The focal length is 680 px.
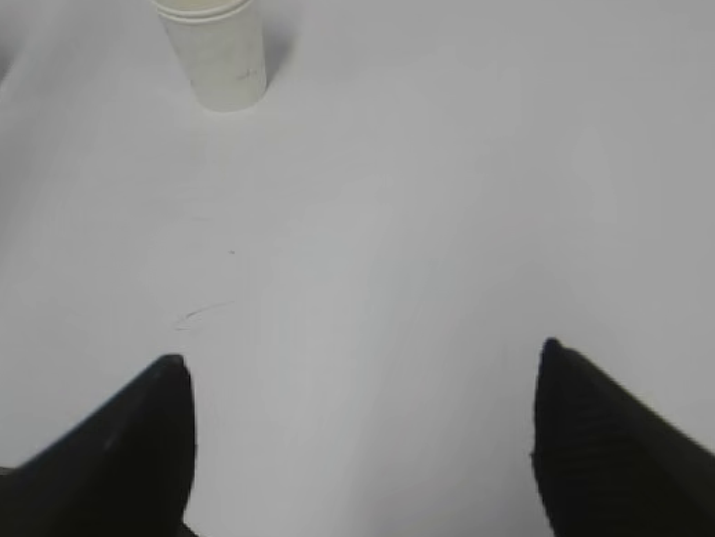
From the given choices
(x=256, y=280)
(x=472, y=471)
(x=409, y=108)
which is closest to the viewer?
(x=472, y=471)

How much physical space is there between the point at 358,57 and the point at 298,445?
289mm

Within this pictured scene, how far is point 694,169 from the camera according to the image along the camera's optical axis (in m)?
0.421

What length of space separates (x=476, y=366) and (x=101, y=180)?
266 mm

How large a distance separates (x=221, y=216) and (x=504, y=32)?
0.255m

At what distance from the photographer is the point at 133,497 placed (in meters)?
0.092

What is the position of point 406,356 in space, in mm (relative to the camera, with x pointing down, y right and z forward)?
(47, 26, 362)

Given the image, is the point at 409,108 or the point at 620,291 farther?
the point at 409,108

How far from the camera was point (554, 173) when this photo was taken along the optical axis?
0.426 m

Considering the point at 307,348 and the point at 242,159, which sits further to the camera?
the point at 242,159

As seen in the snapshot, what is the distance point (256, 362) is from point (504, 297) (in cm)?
14.2

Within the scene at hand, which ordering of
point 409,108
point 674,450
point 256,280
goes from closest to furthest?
point 674,450 < point 256,280 < point 409,108

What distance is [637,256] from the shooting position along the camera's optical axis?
389 millimetres

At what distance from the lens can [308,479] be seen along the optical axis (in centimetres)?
33.0

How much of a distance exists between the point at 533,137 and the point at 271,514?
28.2 centimetres

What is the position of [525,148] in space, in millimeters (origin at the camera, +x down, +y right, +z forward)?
(-78, 109, 439)

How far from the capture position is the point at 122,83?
1.608 feet

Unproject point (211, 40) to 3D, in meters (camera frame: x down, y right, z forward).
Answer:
(-0.137, -0.088, 0.408)

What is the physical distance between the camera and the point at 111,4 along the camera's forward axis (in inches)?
21.31

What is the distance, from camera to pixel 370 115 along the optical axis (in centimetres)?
46.2

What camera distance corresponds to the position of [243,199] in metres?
0.427

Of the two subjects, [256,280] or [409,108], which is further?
[409,108]

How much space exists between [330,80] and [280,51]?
0.050 m
